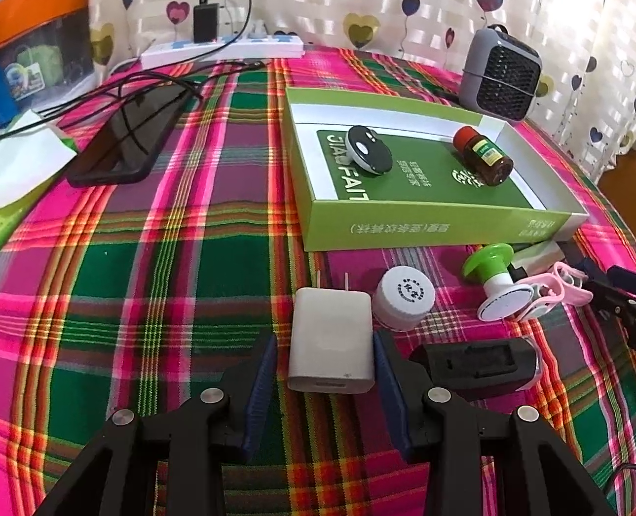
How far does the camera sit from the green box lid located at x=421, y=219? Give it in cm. 15.2 centimeters.
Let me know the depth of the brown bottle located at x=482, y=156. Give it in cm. Looks like 22.2 centimeters.
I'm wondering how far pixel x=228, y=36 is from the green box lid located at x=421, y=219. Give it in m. It comes to 0.519 meters.
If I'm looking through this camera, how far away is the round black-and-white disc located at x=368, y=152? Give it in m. Roughly 0.197 meters from the viewpoint.
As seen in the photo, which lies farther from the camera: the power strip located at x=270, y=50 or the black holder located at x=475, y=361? Probably the power strip.
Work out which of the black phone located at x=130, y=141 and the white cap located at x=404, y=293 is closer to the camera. The white cap is closer.
